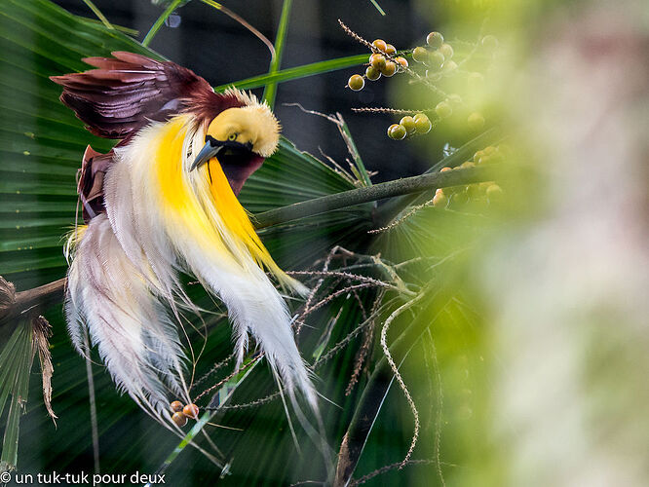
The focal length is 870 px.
Question: Of the point at (565, 104) and the point at (99, 244), which is a longer way from the camera?
Answer: the point at (99, 244)

Question: i need the depth for the point at (581, 276)
Answer: about 402 mm

Question: How far is the thin twig @ (399, 375) from the bird @ (171, 227)?
Answer: about 221 mm

Question: Depth reading at the thin twig @ (399, 375)?
Answer: about 698 mm

Question: Camera distance of the bird @ (171, 227)?
Answer: about 715 mm

Question: Work out how far the point at (150, 280) is from the camera's viewpoint.
Answer: about 708 mm

